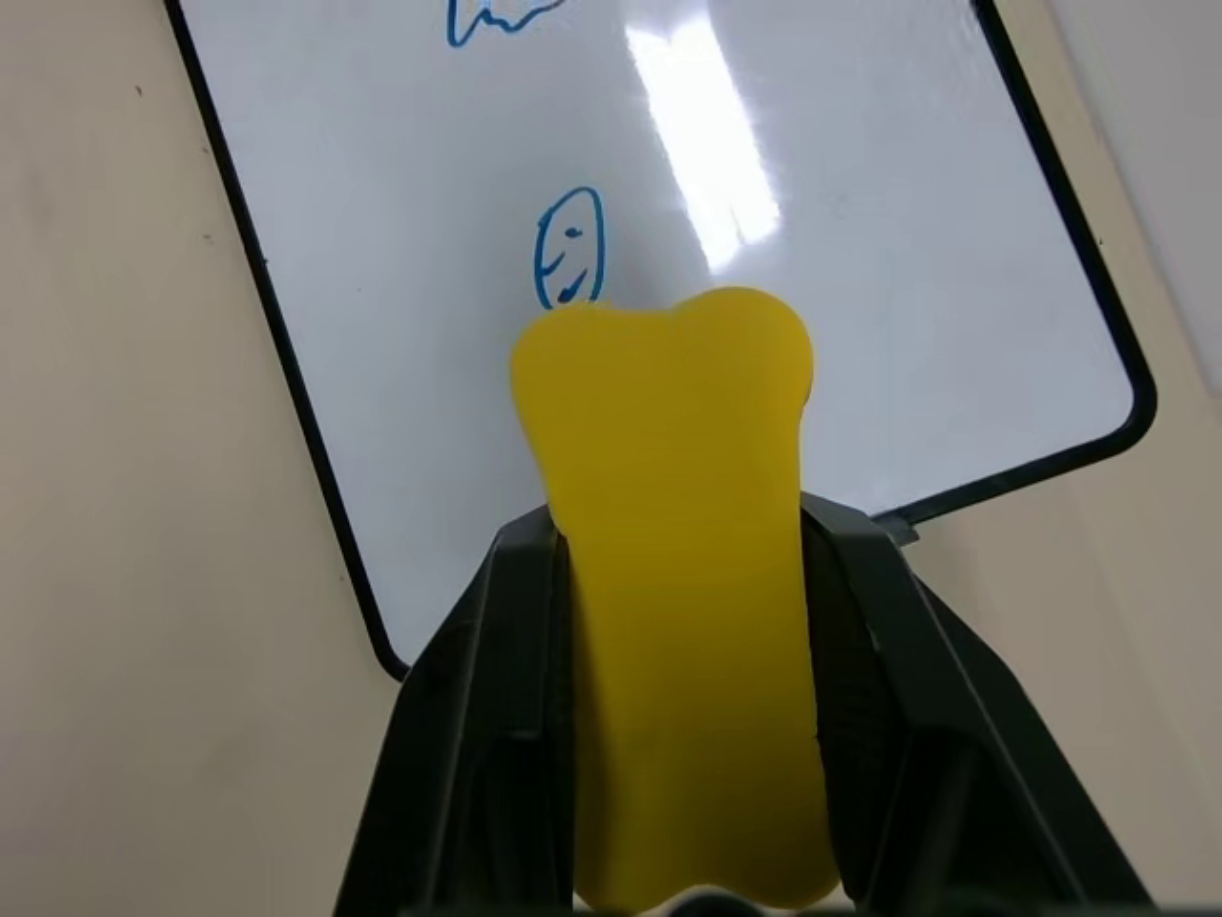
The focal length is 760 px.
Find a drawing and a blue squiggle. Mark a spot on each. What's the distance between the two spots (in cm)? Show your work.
Drawing: at (569, 243), depth: about 18.1 cm
Blue squiggle: at (451, 33), depth: about 18.8 cm
Difference in the image plane: about 6.3 cm
Depth difference = 18.8 - 18.1 = 0.7 cm
Straight-line distance = sqrt(difference in the image plane^2 + depth difference^2) = sqrt(6.3^2 + 0.7^2) = 6.3 cm
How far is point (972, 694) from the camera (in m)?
0.062
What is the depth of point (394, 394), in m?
0.192
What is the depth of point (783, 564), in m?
0.080
